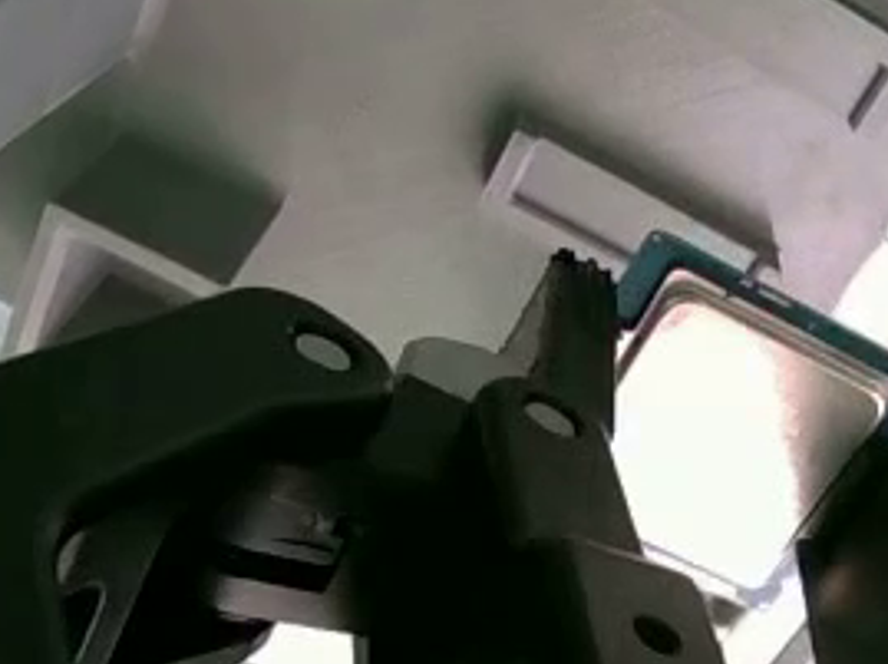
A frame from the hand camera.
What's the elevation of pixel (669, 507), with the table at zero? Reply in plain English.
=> Its height is 11.9 centimetres.
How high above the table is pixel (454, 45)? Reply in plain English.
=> It's 0.0 centimetres up.
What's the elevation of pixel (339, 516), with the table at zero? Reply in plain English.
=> Its height is 15.8 centimetres.
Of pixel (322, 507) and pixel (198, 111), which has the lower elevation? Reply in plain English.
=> Pixel (198, 111) is lower.
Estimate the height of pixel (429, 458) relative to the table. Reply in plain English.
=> Its height is 15.3 centimetres.
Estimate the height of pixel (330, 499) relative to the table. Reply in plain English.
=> Its height is 15.8 centimetres.
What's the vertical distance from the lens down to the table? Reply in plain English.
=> It's 25.0 centimetres up.
